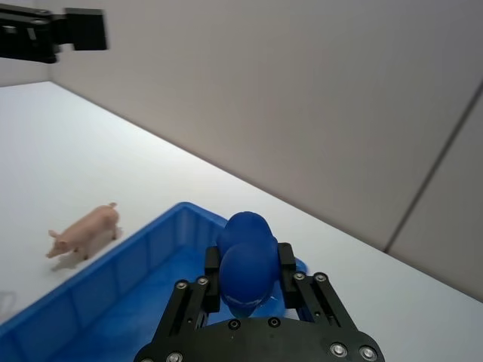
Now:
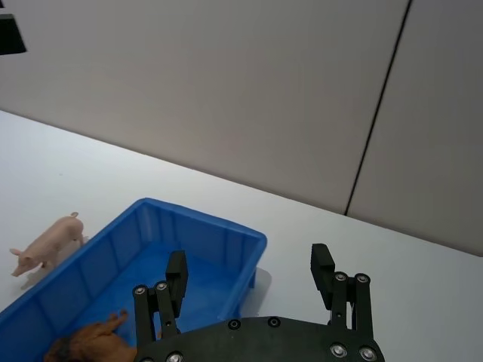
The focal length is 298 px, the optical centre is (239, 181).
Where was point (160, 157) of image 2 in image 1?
[202, 157]
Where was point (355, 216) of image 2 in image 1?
[393, 255]
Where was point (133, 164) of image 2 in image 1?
[174, 161]
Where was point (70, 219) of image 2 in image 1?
[108, 208]
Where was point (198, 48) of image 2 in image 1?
[262, 56]
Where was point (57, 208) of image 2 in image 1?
[97, 193]
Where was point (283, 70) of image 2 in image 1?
[348, 91]
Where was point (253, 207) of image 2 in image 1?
[290, 226]
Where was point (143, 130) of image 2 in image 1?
[189, 127]
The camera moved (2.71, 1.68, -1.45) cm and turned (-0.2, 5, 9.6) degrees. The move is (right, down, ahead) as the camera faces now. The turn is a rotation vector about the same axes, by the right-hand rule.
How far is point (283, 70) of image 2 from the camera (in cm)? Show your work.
Match in image 1: (348, 91)
Lens distortion: small
Without the rotation = (348, 91) rotated by (0.2, -5, -9.6) degrees = (304, 78)
Parallax in x = 304 - 283 = 21 px
Pixels from centre = 304 - 239 = 65 px
Depth = (focal length · move right - pixels from centre · move ahead) / parallax = (298 · 2.71 - 65 · (-1.45)) / 21 = (807.58 - (-94.25)) / 21 = 901.83 / 21 = 42.9 cm
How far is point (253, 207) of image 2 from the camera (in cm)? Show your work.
Match in image 1: (290, 226)
Lens distortion: small
Without the rotation = (290, 226) rotated by (0.2, -5, -9.6) degrees = (270, 218)
Parallax in x = 270 - 253 = 17 px
Pixels from centre = 270 - 239 = 31 px
Depth = (focal length · move right - pixels from centre · move ahead) / parallax = (298 · 2.71 - 31 · (-1.45)) / 17 = (807.58 - (-44.95)) / 17 = 852.53 / 17 = 50.1 cm
